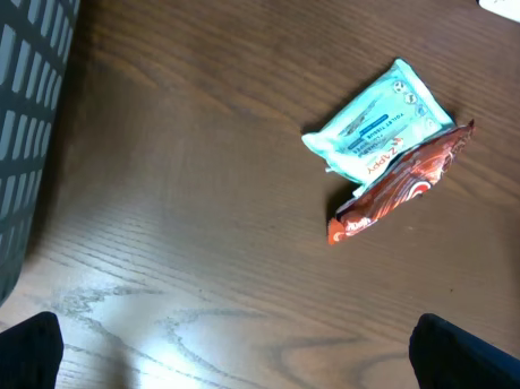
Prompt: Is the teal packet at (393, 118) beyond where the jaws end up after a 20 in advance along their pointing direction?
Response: no

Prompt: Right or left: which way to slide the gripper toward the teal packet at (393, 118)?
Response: right

